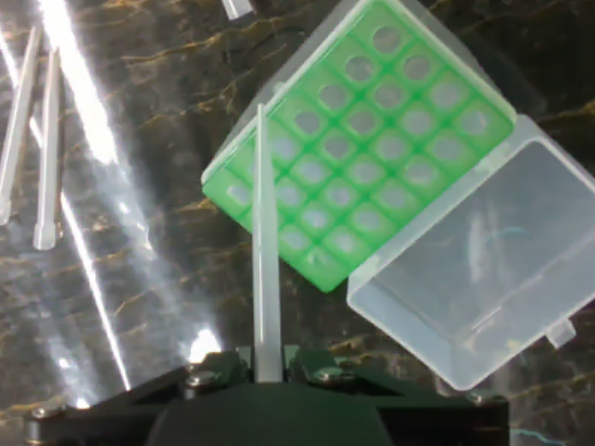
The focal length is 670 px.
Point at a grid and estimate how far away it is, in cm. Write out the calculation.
Position in the image: (385, 126)
Opposite edges: (293, 80), (419, 209)
Apparent size = √((419 - 293)² + (209 - 80)²) = 180 px
True size ≈ 8.2 cm
Depth = focal length × true size / apparent size = 670 × 8.2 / 180 = 30.5 cm
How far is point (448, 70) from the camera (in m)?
0.285
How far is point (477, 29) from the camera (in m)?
0.404
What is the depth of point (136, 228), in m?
0.490
